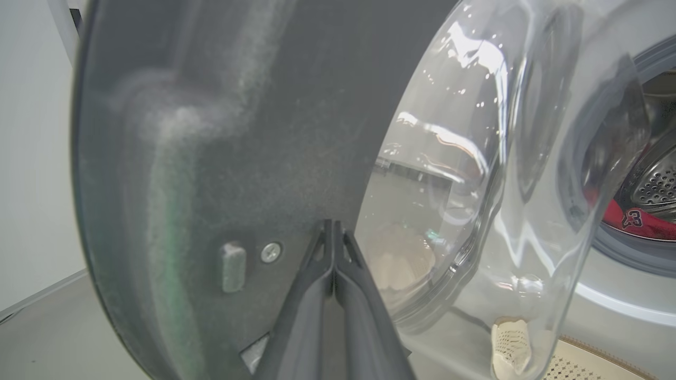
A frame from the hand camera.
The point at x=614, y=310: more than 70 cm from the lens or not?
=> no
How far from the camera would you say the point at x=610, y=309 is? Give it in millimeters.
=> It's about 372 mm away.
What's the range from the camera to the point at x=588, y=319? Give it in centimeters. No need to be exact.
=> That's 40 cm.
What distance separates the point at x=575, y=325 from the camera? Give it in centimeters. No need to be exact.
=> Maybe 41 cm.
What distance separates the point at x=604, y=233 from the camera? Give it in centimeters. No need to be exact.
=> Depth: 35 cm.
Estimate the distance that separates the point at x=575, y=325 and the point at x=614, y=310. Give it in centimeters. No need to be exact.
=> Roughly 7 cm in a straight line.
